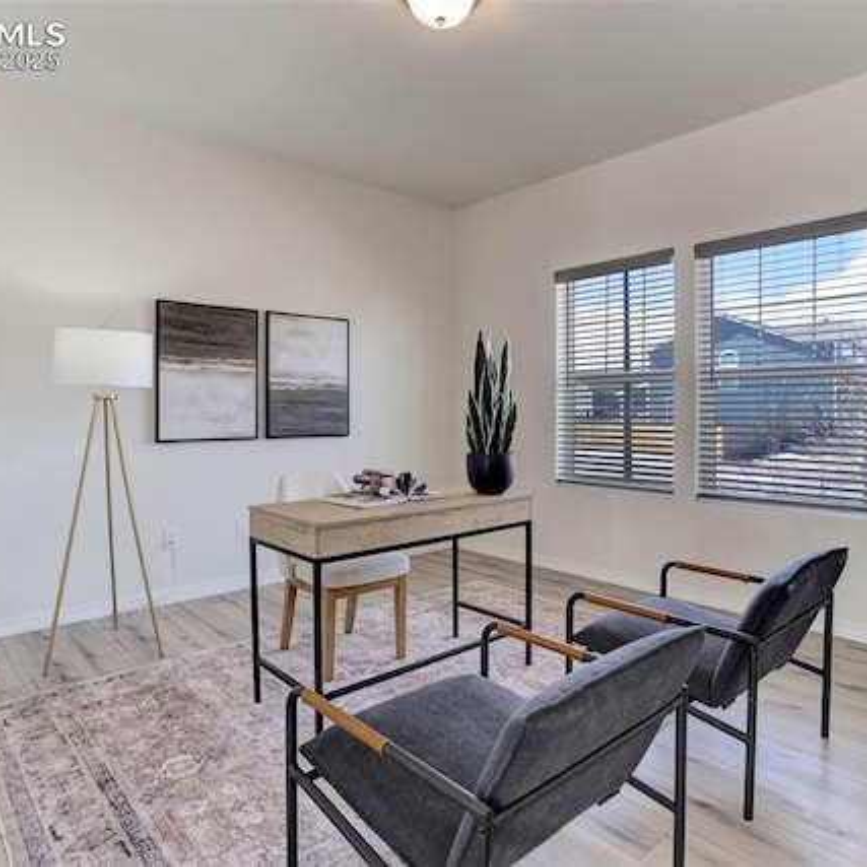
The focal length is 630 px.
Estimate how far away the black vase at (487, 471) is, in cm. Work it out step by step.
Edges: (466, 474), (514, 474)
True span ≈ 22.4 cm
Span in pixels = 514 - 466 = 48 px
Distance = focal length · true span / span in pixels = 630 · 22.4 / 48 = 294.0 cm
